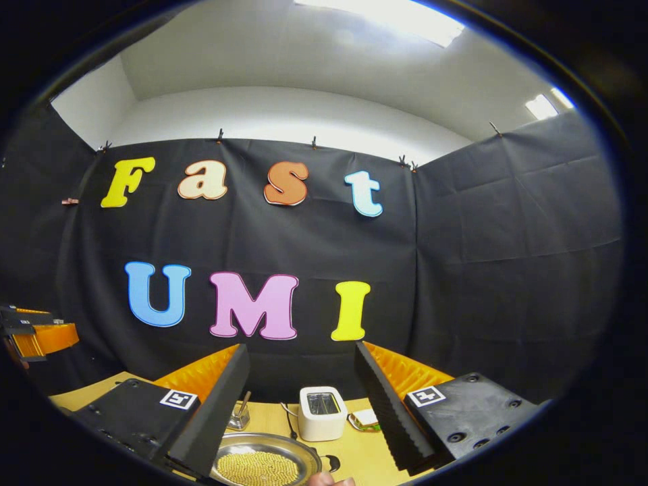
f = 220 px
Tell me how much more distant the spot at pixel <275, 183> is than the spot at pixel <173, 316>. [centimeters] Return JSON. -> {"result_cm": 27.6}
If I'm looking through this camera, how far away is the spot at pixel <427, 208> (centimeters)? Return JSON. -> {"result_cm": 113.5}
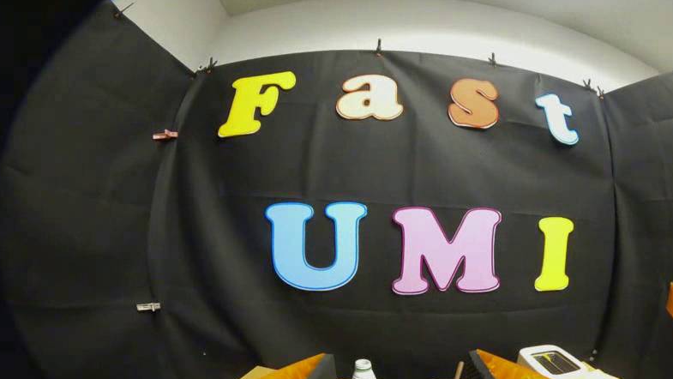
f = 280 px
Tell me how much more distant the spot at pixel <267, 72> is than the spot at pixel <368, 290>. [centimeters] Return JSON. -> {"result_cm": 23.6}
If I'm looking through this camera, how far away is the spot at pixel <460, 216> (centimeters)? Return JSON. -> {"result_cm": 70.7}
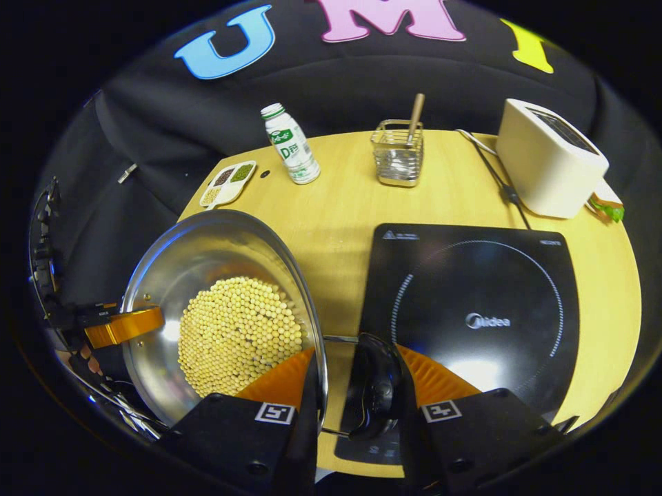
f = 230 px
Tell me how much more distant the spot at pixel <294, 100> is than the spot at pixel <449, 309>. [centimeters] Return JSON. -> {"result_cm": 30.9}
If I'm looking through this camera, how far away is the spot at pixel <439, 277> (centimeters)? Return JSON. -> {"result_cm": 22.2}
